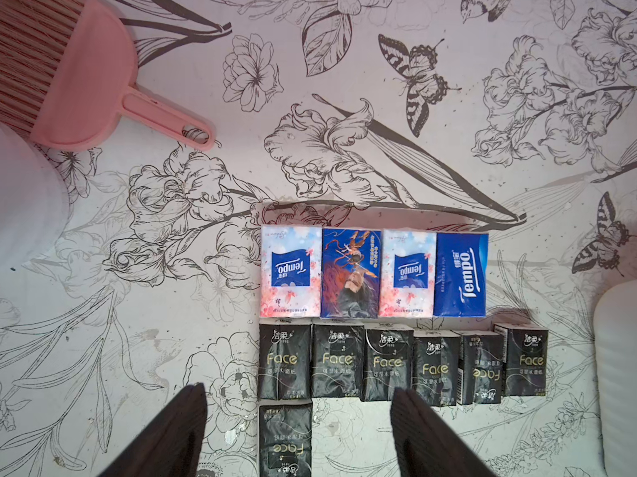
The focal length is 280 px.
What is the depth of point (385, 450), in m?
0.281
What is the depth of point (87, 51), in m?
0.234
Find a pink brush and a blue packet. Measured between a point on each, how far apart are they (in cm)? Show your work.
Pink brush: pixel (51, 70), depth: about 23.2 cm
Blue packet: pixel (462, 250), depth: about 25.4 cm
Offset across the image: about 37.9 cm
Depth offset = 25.4 - 23.2 = 2.2 cm
Distance = sqrt(offset across the image^2 + depth offset^2) = sqrt(37.9^2 + 2.2^2) = 38.0 cm
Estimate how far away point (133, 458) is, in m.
0.063
